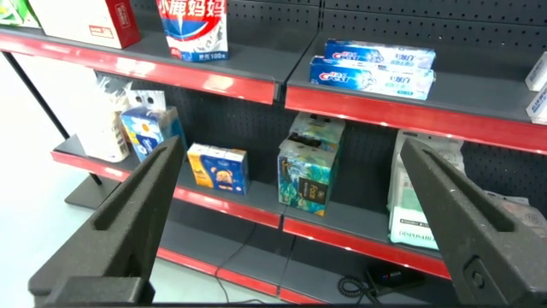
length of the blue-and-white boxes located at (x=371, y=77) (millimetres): 196
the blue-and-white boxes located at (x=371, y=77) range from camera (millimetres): 466
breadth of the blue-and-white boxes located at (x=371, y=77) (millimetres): 46
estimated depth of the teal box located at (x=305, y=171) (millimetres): 669
